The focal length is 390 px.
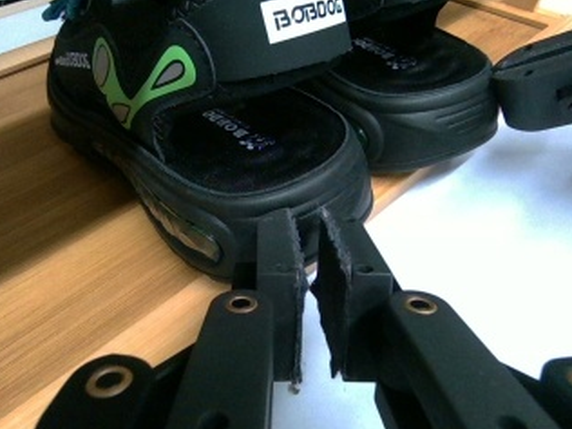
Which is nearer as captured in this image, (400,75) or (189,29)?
(189,29)

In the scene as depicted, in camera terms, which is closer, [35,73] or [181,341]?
[181,341]

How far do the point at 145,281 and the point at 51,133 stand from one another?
10.6 cm

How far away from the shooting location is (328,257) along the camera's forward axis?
0.09m

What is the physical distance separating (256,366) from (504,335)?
0.11 m

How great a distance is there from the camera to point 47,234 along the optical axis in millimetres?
148

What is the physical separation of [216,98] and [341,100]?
71mm

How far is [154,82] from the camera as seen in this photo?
91 millimetres

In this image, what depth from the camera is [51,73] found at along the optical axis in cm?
15.5

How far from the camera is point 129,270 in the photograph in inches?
5.42

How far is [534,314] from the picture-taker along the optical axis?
133 mm

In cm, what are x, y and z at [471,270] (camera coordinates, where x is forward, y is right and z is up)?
(14.3, 6.7, -2.0)

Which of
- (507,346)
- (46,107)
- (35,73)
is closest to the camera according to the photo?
(507,346)

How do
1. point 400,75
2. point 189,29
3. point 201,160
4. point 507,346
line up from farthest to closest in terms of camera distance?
1. point 400,75
2. point 507,346
3. point 201,160
4. point 189,29

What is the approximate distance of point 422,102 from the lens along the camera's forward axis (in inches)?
5.44

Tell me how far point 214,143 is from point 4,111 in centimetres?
15.9

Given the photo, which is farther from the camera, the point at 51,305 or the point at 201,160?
the point at 51,305

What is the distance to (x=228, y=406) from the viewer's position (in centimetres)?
4.8

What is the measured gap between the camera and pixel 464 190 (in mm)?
168

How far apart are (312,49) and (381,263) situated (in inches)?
1.83

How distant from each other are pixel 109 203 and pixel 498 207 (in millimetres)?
158

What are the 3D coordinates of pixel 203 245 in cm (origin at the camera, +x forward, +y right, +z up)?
(9.9, -2.1, -0.8)

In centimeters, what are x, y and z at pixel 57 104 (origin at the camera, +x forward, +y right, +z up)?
(15.3, -9.2, 4.4)
